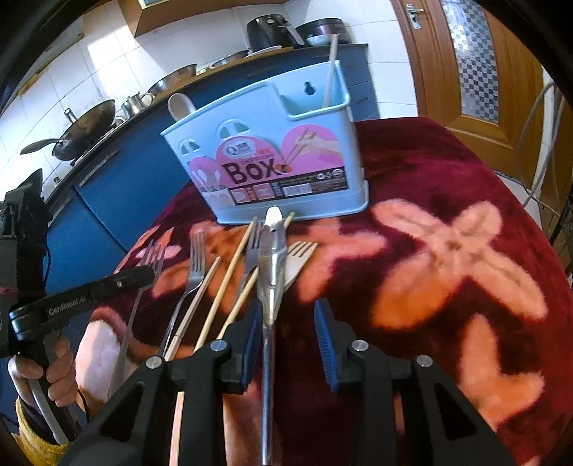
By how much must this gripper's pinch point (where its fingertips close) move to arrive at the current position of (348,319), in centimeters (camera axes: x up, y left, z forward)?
(-0.8, -3.8, 0.1)

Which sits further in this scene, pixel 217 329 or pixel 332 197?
pixel 332 197

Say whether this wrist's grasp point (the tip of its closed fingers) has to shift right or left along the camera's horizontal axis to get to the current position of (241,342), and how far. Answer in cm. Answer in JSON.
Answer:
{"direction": "left", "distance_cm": 2.0}

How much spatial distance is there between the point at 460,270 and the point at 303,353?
0.12 m

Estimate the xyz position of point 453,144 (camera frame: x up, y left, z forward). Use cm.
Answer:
(16.0, -25.6, 23.8)

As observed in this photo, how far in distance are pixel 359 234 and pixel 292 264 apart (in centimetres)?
6.4

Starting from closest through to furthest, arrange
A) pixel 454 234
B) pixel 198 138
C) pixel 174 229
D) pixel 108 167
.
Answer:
pixel 454 234, pixel 198 138, pixel 174 229, pixel 108 167

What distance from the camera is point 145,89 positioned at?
70.8 centimetres

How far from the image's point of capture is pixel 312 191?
0.660ft

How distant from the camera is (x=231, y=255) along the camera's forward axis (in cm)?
21.7

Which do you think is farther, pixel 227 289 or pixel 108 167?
pixel 108 167

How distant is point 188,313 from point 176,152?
0.17m

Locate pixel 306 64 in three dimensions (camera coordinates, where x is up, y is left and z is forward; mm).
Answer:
(834, -88, 730)

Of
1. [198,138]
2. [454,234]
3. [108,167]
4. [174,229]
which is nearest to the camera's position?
[454,234]

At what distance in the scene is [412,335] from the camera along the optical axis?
0.11 m

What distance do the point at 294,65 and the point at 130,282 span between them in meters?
0.99

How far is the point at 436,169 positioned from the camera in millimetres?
213

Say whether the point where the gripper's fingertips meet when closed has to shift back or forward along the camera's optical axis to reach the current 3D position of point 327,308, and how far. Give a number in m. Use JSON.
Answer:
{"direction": "back", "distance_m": 0.020}

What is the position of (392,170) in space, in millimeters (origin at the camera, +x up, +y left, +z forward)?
(97, -130, 237)

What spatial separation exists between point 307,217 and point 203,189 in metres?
0.13

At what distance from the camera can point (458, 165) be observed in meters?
0.20

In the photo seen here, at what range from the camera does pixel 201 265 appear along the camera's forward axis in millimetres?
219

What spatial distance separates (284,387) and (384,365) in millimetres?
72

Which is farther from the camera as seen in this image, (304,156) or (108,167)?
(108,167)

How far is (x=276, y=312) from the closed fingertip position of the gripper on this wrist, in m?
0.02

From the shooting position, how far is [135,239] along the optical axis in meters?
0.58

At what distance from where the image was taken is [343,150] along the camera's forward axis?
165mm
